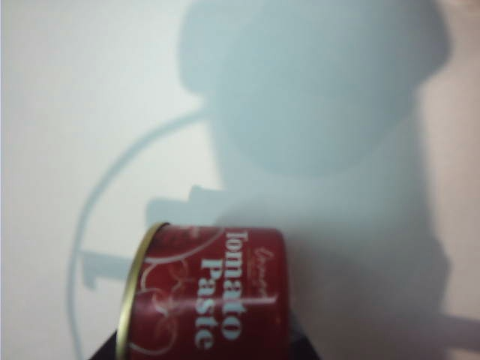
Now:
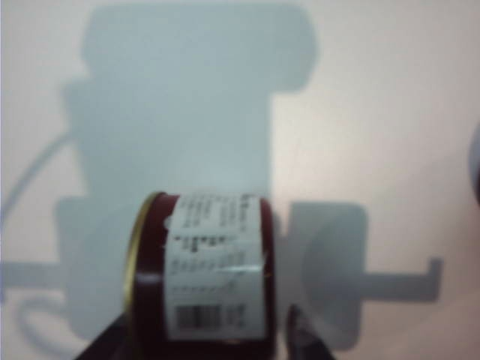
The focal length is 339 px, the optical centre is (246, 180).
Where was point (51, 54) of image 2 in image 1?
out of view
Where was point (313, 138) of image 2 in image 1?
out of view
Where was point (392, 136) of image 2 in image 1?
out of view
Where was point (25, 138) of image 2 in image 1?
out of view
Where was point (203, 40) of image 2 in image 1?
out of view
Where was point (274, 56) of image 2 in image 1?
out of view
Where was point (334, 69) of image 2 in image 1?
out of view
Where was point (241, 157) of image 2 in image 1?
out of view
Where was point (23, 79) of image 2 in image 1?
out of view
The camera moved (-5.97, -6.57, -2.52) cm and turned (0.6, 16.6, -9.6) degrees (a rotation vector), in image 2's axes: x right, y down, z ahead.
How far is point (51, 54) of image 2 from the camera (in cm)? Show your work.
Match in image 1: out of view, so can't triangulate
Depth by eye ≈ 12.5 cm
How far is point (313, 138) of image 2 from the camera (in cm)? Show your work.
Match in image 1: out of view, so can't triangulate
Depth by eye ≈ 12.7 cm
